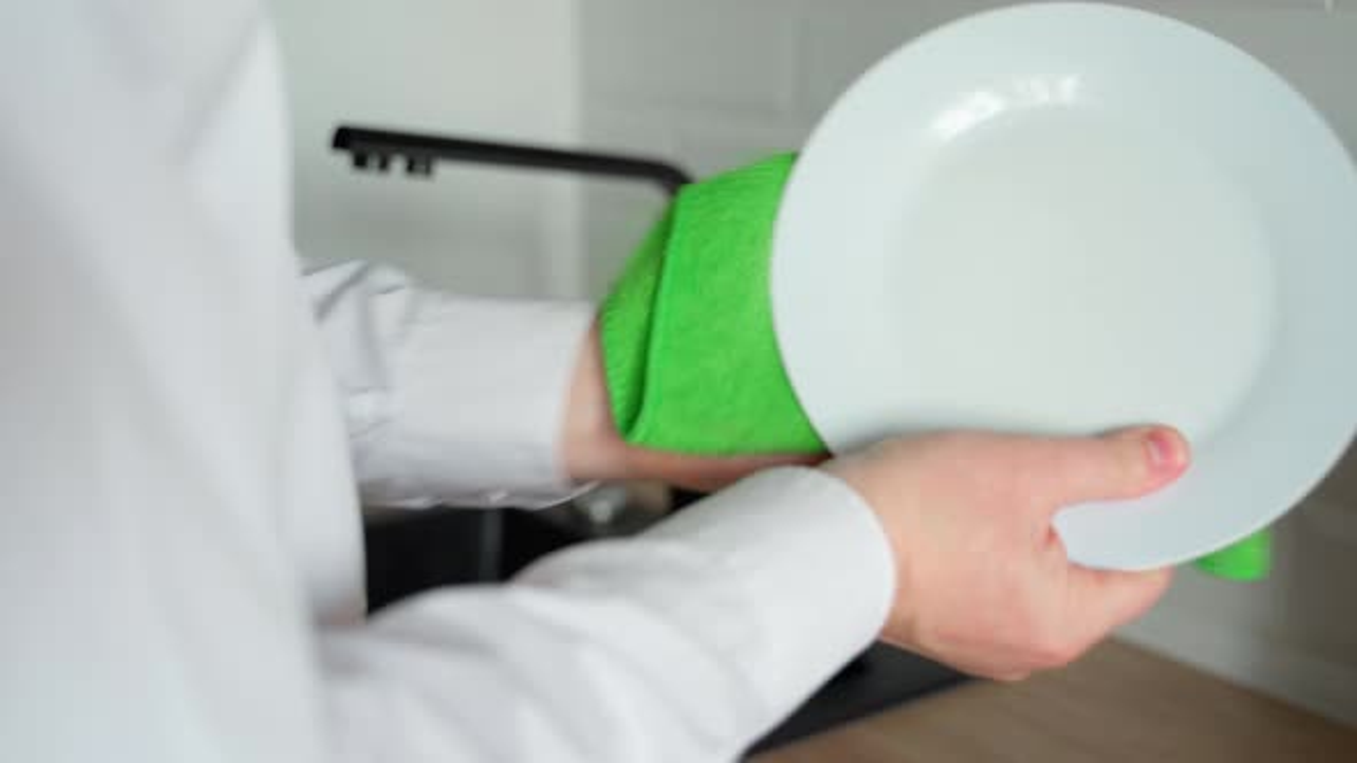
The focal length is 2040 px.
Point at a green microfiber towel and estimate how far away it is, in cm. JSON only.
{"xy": [730, 338], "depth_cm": 99.9}
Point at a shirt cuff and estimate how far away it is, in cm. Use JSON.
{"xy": [792, 575], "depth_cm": 81.3}
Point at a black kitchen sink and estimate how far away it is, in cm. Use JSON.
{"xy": [546, 532], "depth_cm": 158.9}
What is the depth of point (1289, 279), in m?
0.92
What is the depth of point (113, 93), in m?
0.71
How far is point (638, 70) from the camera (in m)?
1.67
